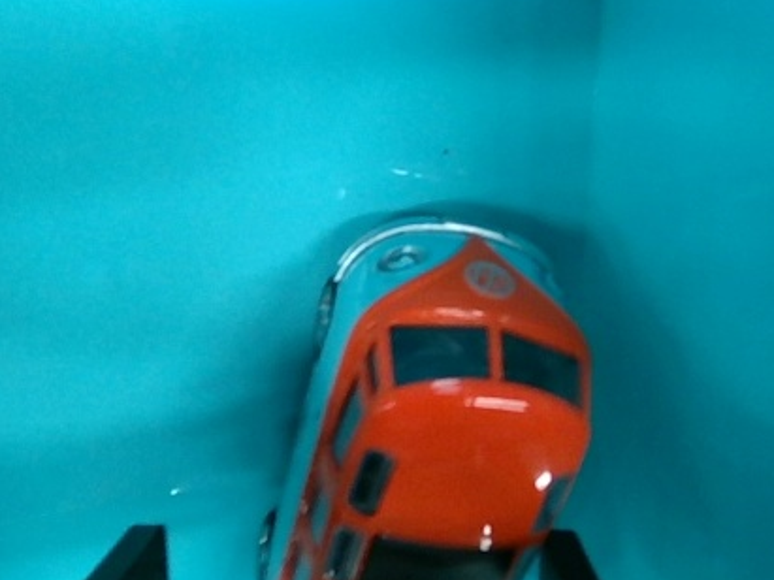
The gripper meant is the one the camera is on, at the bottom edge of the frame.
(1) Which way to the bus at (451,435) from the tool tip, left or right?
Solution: Right, no doubt.
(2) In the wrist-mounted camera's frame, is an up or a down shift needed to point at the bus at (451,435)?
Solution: Move up in the image.
